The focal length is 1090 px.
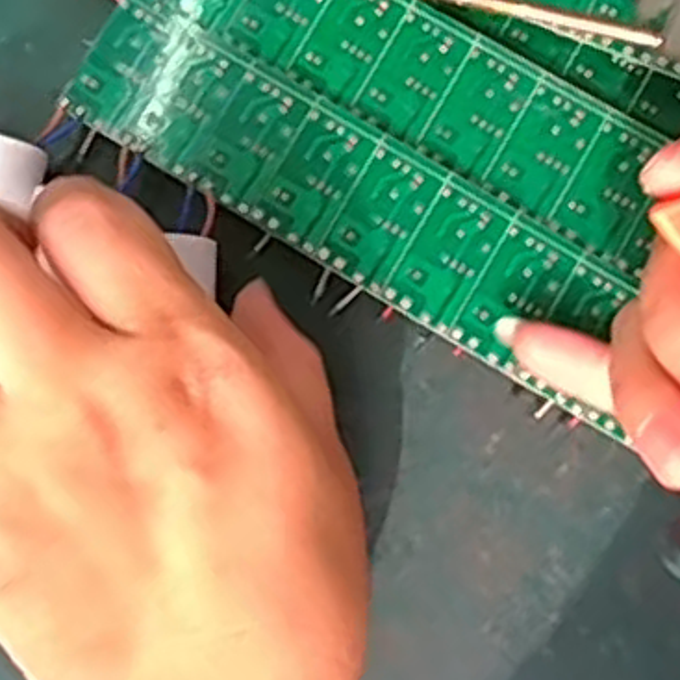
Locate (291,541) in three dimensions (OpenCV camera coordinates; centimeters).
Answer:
(-0.9, 4.0, 22.3)

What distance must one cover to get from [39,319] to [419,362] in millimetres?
117

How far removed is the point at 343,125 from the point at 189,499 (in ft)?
0.388

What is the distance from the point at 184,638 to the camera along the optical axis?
0.703 ft

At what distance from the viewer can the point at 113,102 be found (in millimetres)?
296

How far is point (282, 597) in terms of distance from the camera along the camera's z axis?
8.67 inches

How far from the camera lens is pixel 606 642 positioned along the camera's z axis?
290 millimetres

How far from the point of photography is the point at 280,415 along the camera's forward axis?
0.756 feet

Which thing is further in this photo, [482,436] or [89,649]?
[482,436]

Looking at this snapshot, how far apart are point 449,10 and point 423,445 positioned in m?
0.120

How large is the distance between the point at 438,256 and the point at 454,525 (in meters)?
0.072

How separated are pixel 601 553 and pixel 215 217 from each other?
136mm

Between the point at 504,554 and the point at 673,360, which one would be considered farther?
the point at 504,554

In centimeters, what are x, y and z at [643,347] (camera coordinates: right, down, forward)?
(6.7, 0.1, 23.9)

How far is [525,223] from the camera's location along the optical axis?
0.287 m

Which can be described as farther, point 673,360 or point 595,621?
point 595,621

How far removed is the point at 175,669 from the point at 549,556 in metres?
0.119

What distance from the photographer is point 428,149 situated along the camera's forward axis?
29.1cm

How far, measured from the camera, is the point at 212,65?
0.961ft

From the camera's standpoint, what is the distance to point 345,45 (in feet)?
0.964

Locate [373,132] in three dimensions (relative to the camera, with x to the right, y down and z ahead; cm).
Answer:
(0.9, -5.6, 29.0)
